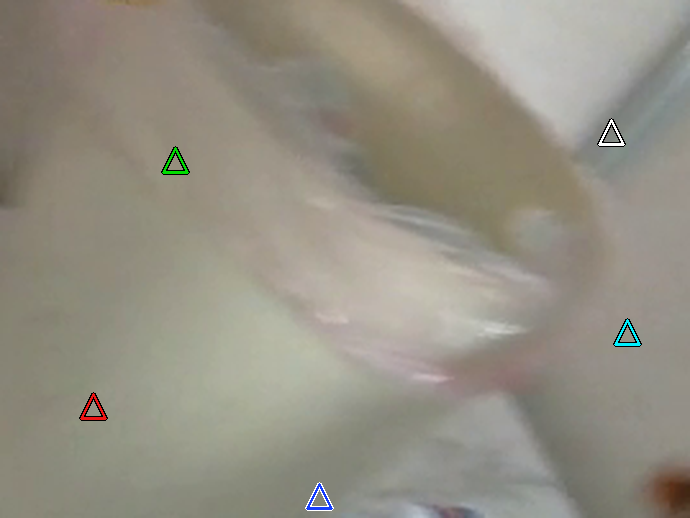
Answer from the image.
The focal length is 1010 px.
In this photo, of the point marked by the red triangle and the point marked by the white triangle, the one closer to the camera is the point marked by the red triangle.
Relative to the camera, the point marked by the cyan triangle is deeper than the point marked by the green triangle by 55 cm.
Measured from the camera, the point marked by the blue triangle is 48 cm away.
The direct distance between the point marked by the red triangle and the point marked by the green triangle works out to 13 cm.
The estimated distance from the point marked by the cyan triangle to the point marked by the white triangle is 19 cm.
